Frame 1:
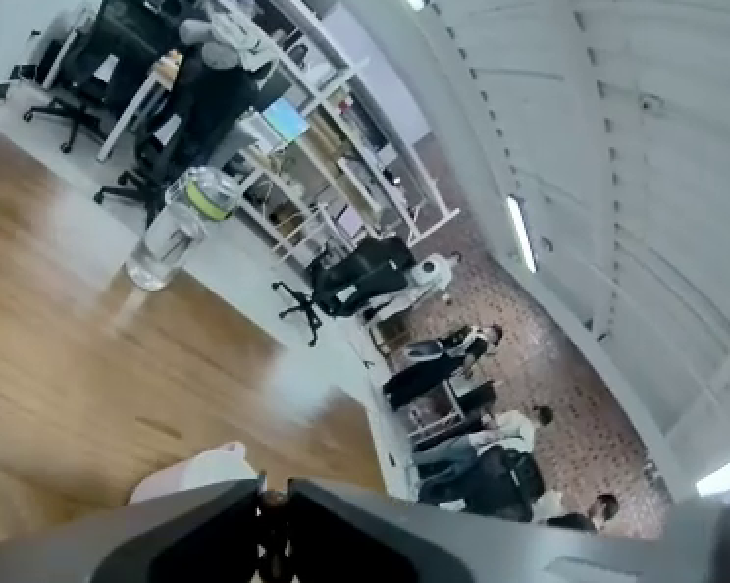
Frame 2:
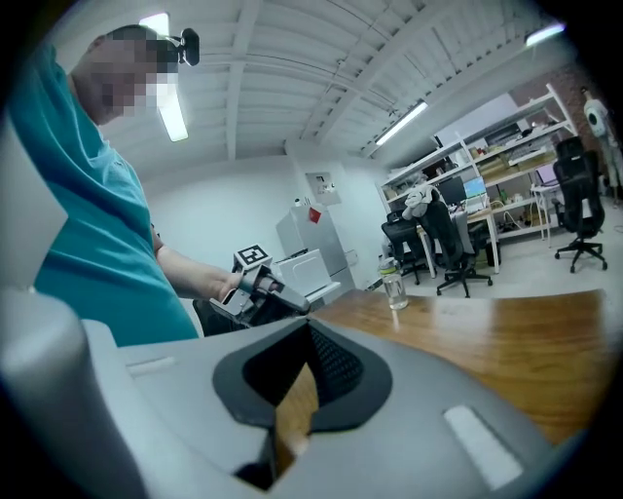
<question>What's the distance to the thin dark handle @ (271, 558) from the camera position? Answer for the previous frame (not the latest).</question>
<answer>~0.072m.</answer>
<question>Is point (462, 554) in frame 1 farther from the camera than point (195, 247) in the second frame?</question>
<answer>No.</answer>
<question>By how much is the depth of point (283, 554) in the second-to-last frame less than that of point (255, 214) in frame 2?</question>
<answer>2.546m.</answer>
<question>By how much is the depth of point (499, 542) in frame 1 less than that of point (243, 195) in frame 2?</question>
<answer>2.545m.</answer>
